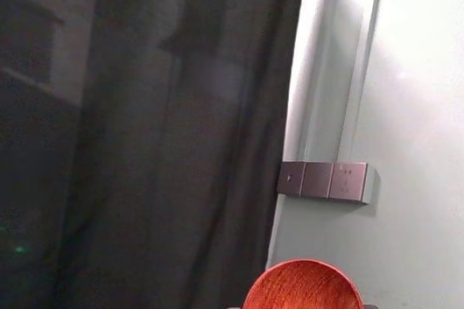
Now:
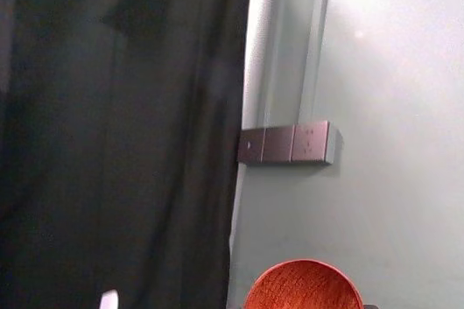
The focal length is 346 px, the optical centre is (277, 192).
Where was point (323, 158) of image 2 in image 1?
[360, 198]
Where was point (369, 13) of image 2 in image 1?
[413, 55]
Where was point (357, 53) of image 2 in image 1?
[399, 95]
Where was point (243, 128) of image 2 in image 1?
[284, 160]
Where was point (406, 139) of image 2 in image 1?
[445, 187]
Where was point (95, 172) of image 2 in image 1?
[147, 201]
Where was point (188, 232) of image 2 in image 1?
[228, 257]
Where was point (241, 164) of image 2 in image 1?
[280, 195]
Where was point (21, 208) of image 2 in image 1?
[83, 233]
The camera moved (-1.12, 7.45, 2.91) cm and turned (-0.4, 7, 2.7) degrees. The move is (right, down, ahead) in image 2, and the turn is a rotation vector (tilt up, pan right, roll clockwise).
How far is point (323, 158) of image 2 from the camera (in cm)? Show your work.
Match in image 1: (360, 198)
Lens distortion: small
Corrected for the turn = (360, 198) rotated by (0.4, -7, -2.7) degrees = (316, 193)
Shift in y = 193 - 158 = 35 px
Pixels from centre = 193 - 192 = 1 px
Depth = (focal length * move down - pixels from centre * move ahead) / shift = (346 * 7.45 - 1 * 2.91) / 35 = (2577.7 - 2.91) / 35 = 2574.79 / 35 = 73.6 cm
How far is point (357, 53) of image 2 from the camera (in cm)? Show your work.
Match in image 1: (399, 95)
Lens distortion: small
Corrected for the turn = (399, 95) rotated by (0.4, -7, -2.7) degrees = (349, 91)
Shift in y = 91 - 53 = 38 px
Pixels from centre = 91 - 192 = -101 px
Depth = (focal length * move down - pixels from centre * move ahead) / shift = (346 * 7.45 - (-101) * 2.91) / 38 = (2577.7 - (-293.91)) / 38 = 2871.61 / 38 = 75.6 cm
